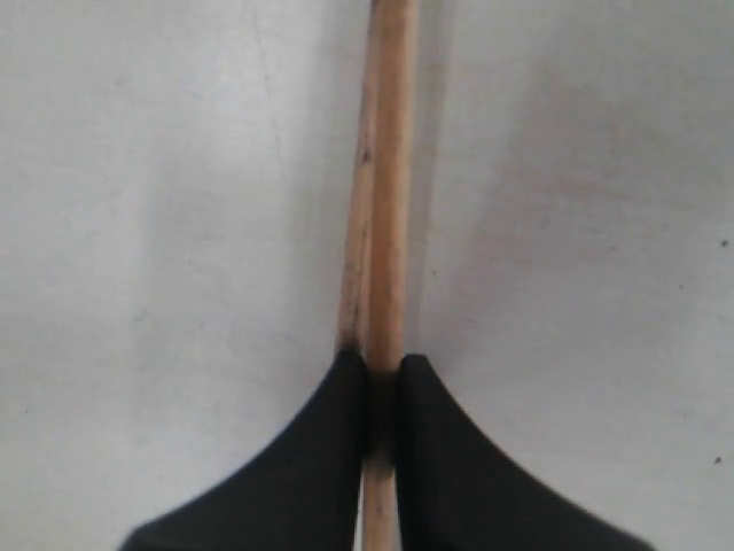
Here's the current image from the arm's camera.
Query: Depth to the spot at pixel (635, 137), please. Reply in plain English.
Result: It's about 4.3 inches away.
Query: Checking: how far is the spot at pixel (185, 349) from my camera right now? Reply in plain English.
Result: I'd estimate 5.3 inches.
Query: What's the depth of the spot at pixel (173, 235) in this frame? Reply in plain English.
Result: Depth: 4.9 inches.
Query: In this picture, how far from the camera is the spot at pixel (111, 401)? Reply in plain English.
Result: About 5.6 inches from the camera.
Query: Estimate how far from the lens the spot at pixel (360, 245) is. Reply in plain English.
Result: The depth is 4.8 inches.
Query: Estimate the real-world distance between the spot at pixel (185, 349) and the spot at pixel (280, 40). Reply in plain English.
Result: Close to 2.9 inches.
